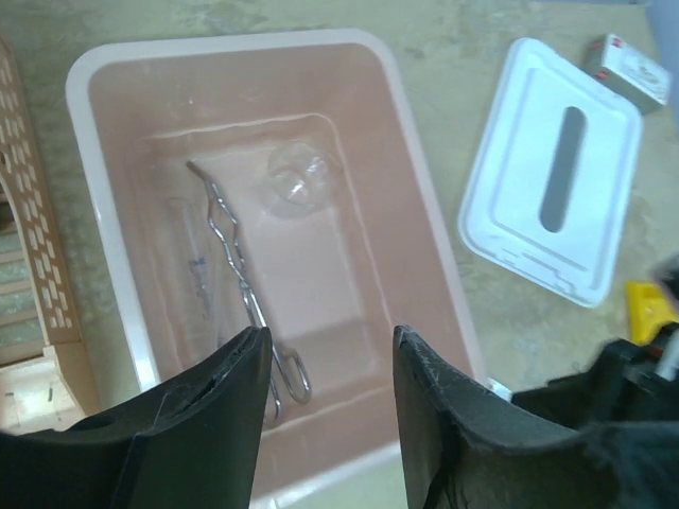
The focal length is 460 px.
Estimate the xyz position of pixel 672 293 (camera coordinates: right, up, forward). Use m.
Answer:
(0.199, -0.023, 0.264)

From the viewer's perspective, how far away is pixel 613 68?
1.840 ft

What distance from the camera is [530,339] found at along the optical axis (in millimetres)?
503

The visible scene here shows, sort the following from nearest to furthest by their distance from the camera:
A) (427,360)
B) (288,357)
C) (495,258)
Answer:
(427,360)
(288,357)
(495,258)

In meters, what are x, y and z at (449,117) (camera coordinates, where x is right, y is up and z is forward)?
(0.124, 0.155, 0.513)

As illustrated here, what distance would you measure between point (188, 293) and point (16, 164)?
0.153 metres

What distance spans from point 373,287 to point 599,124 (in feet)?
1.258

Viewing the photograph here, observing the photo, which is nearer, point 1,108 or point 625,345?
point 625,345

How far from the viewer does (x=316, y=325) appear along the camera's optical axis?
0.427m

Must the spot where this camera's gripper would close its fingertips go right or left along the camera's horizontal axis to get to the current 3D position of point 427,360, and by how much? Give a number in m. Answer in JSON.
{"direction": "right", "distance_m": 0.024}

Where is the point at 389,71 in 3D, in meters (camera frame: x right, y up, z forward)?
(0.036, 0.131, 0.327)

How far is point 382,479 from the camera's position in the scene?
429 millimetres

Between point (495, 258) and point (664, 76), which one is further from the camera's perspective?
point (664, 76)

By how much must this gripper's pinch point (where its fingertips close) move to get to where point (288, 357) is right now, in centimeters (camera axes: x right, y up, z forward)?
(-4.4, -6.8, 26.7)

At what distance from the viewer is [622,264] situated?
0.560 meters

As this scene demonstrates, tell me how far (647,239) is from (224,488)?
652 millimetres

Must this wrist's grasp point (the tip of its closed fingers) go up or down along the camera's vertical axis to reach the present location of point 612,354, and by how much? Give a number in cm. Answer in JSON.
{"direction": "down", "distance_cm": 3.6}

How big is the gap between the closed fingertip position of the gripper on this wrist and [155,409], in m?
0.074

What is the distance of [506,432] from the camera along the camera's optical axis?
0.066 meters

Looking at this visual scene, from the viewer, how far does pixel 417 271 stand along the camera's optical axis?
13.75 inches

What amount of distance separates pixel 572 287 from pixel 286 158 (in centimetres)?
35.3

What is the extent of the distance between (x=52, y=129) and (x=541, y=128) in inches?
19.87

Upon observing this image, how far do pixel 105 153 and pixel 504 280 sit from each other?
1.334 feet

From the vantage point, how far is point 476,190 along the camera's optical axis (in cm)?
49.2

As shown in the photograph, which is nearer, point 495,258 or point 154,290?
point 154,290

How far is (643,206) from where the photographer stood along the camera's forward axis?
587 millimetres

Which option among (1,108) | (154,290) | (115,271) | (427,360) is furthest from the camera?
(154,290)
